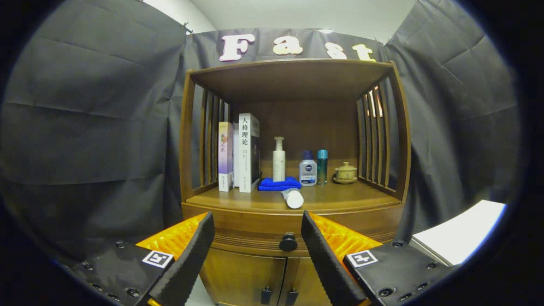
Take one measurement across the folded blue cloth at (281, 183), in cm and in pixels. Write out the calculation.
Actual size ≈ 12.8 cm
Endpoints: (259, 184), (300, 183)
Size in the image = √((300 - 259)² + (184 - 183)²) = 41 px
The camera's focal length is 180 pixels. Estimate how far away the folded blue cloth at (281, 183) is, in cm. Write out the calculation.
Depth = focal length · actual size / size in the image = 180 · 12.8 / 41 = 56.2 cm
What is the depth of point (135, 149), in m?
0.760
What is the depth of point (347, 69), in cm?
39.5
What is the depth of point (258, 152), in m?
0.635
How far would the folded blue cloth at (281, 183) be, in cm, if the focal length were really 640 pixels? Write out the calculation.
Depth = focal length · actual size / size in the image = 640 · 12.8 / 41 = 199.8 cm
